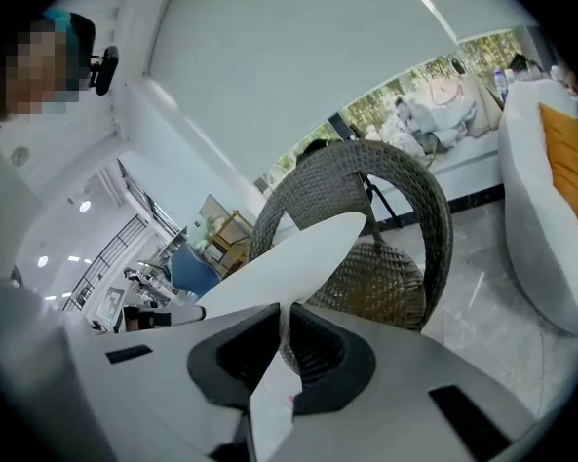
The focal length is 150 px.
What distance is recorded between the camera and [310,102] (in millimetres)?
668

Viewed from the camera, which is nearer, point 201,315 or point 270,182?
point 201,315

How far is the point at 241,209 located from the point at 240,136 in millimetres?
621

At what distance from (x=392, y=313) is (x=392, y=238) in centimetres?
69.8

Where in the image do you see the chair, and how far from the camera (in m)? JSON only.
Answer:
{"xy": [404, 211], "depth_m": 0.720}

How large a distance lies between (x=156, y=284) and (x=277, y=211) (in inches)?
150.09

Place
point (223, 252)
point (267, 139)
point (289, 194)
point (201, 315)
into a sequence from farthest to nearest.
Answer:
1. point (223, 252)
2. point (267, 139)
3. point (289, 194)
4. point (201, 315)

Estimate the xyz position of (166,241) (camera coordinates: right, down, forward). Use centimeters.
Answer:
(-489.4, 39.5, 482.4)

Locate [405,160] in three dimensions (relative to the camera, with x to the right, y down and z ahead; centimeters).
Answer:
(20.8, -12.7, 20.7)

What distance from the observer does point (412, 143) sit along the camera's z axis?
1.518ft

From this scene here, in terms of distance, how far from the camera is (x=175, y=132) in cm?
90.2

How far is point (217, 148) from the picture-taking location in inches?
44.95

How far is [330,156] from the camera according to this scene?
37.9cm

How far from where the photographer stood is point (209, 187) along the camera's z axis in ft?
4.200

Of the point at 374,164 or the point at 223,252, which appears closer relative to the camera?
the point at 374,164

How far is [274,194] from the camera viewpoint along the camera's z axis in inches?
20.50

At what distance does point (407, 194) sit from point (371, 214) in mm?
160

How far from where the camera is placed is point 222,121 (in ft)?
3.046

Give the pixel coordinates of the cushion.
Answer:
[570,163]
